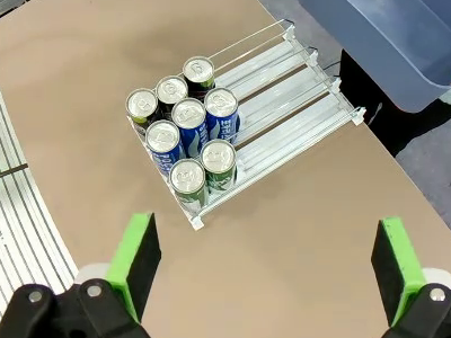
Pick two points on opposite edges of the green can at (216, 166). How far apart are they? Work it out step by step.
True size ≈ 4.7 cm
Edge pixels: (203, 166), (236, 166)
Size in the image = 236 - 203 = 33 px
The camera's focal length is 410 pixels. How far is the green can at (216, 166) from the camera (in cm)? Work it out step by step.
Distance = focal length × true size / size in the image = 410 × 4.7 / 33 = 58.4 cm
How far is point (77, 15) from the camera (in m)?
0.84
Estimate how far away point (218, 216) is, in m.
0.68
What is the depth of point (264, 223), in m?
0.68
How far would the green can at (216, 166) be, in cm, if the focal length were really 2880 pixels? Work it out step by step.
Distance = focal length × true size / size in the image = 2880 × 4.7 / 33 = 410.2 cm
